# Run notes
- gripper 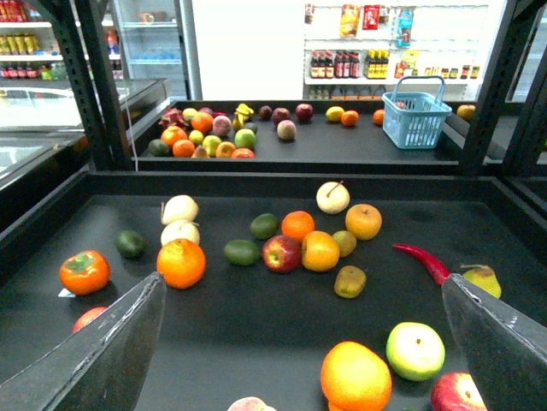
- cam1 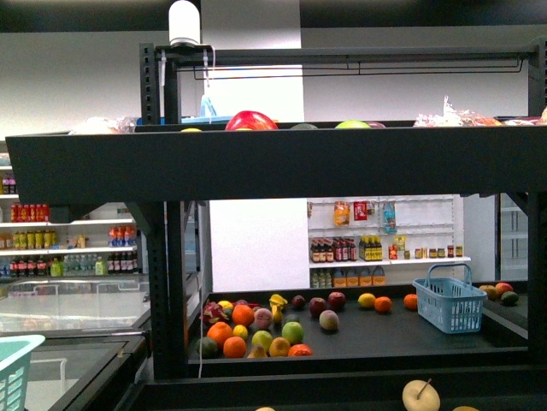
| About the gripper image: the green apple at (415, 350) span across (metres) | 0.088 |
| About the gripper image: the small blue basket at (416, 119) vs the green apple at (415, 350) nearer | green apple |
